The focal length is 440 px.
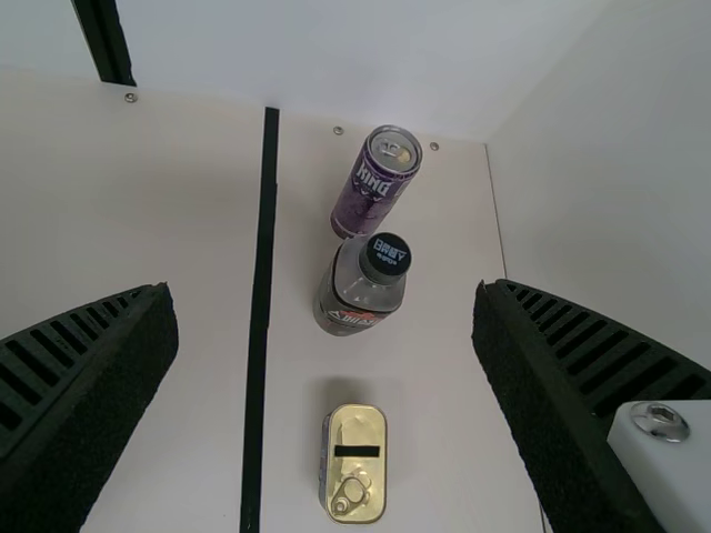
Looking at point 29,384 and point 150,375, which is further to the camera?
point 150,375

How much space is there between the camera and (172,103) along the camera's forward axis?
20.99 inches

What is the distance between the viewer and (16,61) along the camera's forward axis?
1.611ft

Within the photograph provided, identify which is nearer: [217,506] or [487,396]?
[217,506]

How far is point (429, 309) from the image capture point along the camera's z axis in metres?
0.525

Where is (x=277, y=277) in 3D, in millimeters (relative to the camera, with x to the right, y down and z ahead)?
(-88, 13, 488)

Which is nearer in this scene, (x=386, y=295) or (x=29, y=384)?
(x=29, y=384)

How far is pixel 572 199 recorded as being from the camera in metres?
0.476

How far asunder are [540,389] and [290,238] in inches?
17.87

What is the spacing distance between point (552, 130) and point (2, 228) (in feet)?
1.984

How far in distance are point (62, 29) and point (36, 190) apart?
0.173 meters

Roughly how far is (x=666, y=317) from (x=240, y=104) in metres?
0.518

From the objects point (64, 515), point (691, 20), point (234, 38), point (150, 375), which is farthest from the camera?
point (234, 38)

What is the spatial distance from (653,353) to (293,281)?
17.17 inches

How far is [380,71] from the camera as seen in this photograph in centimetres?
52.2

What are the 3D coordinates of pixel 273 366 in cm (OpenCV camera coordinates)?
(-8.5, 10.5, 45.2)

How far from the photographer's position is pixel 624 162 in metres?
0.415

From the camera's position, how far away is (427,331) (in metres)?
0.514

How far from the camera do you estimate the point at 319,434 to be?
44.0 cm

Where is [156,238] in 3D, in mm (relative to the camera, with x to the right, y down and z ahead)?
(-215, -30, 468)

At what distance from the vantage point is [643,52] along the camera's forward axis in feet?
1.317

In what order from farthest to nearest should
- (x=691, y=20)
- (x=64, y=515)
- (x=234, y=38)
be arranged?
(x=234, y=38) → (x=691, y=20) → (x=64, y=515)

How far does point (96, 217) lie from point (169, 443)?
0.809ft
